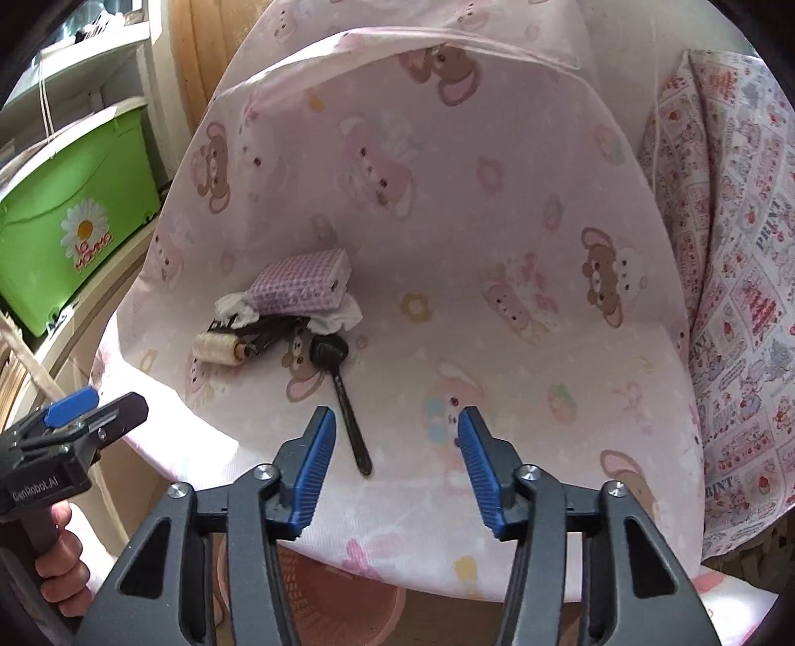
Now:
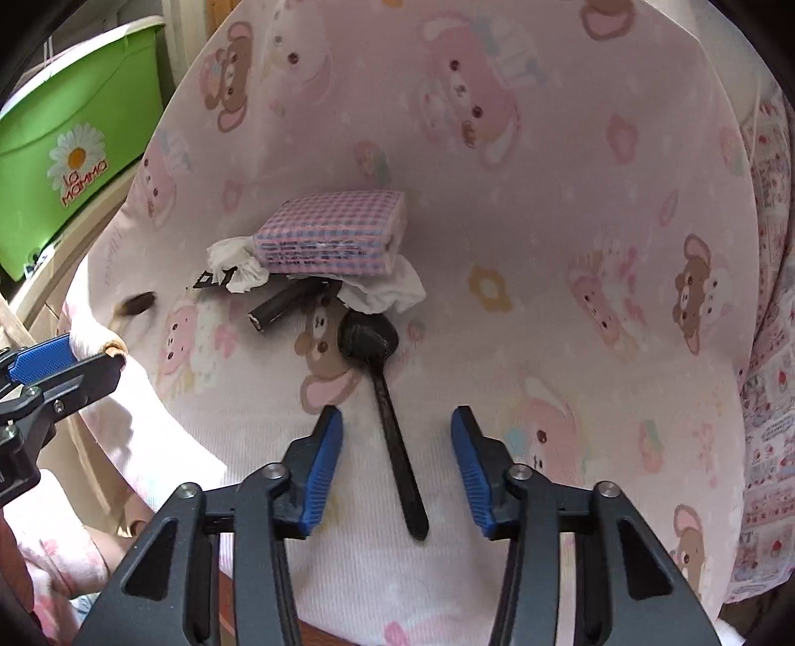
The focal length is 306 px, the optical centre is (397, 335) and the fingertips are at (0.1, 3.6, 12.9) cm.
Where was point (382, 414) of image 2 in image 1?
[339, 398]
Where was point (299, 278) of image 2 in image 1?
[280, 317]
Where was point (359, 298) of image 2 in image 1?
[320, 325]
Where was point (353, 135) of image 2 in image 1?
[307, 210]
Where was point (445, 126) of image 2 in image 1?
[364, 196]
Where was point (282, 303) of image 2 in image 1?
[271, 335]
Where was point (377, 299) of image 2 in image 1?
[332, 324]
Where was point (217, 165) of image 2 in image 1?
[214, 239]
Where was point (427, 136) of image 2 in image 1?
[355, 205]
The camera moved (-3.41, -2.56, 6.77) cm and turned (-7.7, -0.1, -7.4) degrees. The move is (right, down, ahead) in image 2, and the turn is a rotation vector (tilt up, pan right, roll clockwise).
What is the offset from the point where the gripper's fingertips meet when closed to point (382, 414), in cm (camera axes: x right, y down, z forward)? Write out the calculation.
Match in image 1: (339, 398)
Lens distortion: small
Corrected for the turn = (339, 398) rotated by (7.7, 0.1, 7.4) degrees = (336, 348)
Shift in y = 348 - 414 = -66 px
Pixels from centre = 348 - 335 = 13 px
Depth = (focal length × move down - pixels from centre × move ahead) / shift = (306 × (-2.56) - 13 × 6.77) / (-66) = (-783.36 - 88.01) / (-66) = -871.37 / (-66) = 13.2 cm
Right of the camera = (x - centre x) × depth / focal length = (382 - 397) × 13.2 / 306 = -0.6 cm
Down from the camera = (y - centre y) × depth / focal length = (414 - 335) × 13.2 / 306 = 3.4 cm
Offset = (right, down, depth) - fingertips = (-0.6, 3.4, 13.2) - (0.1, 3.6, 12.9) = (-0.7, -0.2, 0.3) cm
Would the fingertips close on that exact spot? yes
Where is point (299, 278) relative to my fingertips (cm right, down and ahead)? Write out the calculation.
Match in image 1: (280, 317)
Lens distortion: small
Corrected for the turn = (280, 317) rotated by (7.7, 0.1, 7.4) degrees = (284, 260)
Shift in y = 260 - 278 = -18 px
Pixels from centre = 260 - 335 = -75 px
Depth = (focal length × move down - pixels from centre × move ahead) / shift = (306 × (-2.56) - (-75) × 6.77) / (-18) = (-783.36 - (-507.75)) / (-18) = -275.61 / (-18) = 15.3 cm
Right of the camera ≈ -5.1 cm
Down from the camera ≈ -3.0 cm
Offset = (right, down, depth) - fingertips = (-5.1, -3.0, 15.3) - (0.1, 3.6, 12.9) = (-5.2, -6.6, 2.4) cm
Would the fingertips close on that exact spot? no
